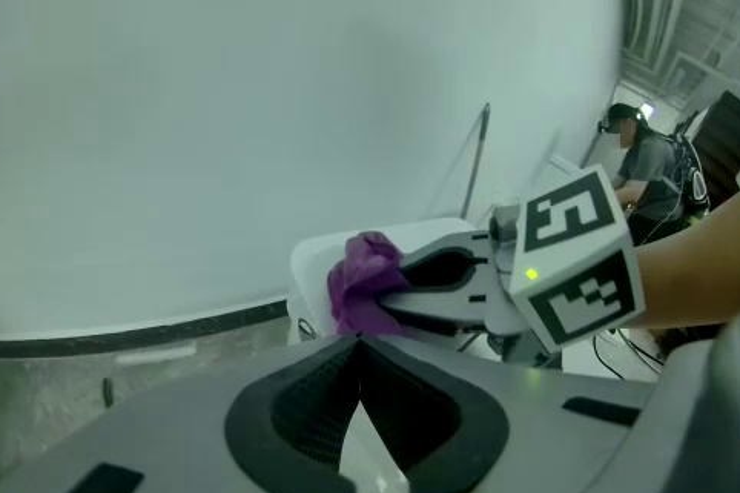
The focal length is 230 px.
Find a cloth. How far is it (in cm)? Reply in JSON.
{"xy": [363, 280], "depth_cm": 18.8}
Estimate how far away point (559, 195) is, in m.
0.115
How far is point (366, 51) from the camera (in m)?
0.465
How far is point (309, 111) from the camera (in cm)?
49.9
